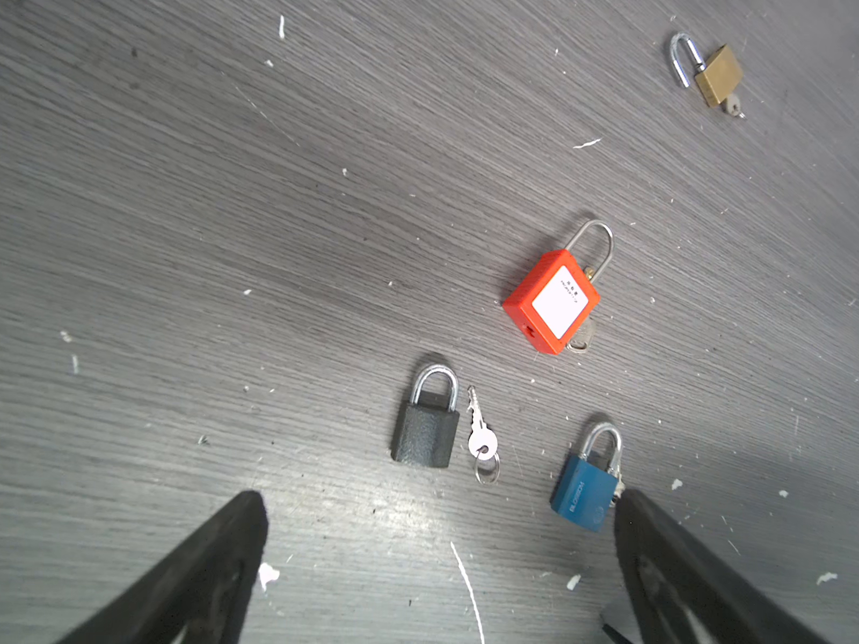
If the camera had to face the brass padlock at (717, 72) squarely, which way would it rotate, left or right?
Right.
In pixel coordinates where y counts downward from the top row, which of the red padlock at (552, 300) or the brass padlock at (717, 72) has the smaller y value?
The brass padlock.
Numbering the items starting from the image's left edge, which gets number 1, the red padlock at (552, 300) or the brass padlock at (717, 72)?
The red padlock.
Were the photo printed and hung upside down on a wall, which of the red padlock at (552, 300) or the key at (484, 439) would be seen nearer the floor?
The red padlock.
